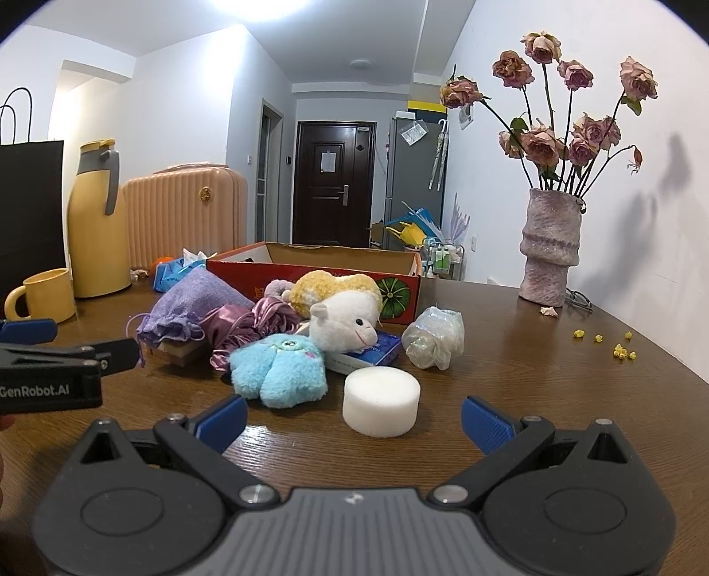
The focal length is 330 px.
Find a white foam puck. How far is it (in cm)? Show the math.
Pixel: (380, 401)
Edges: (343, 399), (418, 405)
Size in the image = √((418 - 343)² + (405 - 399)²) = 75 px
Real size ≈ 5.6 cm
Depth = focal length · real size / size in the image = 330 · 5.6 / 75 = 24.6 cm
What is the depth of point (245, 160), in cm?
292.5
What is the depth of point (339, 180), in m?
4.499
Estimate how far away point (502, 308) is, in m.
0.566
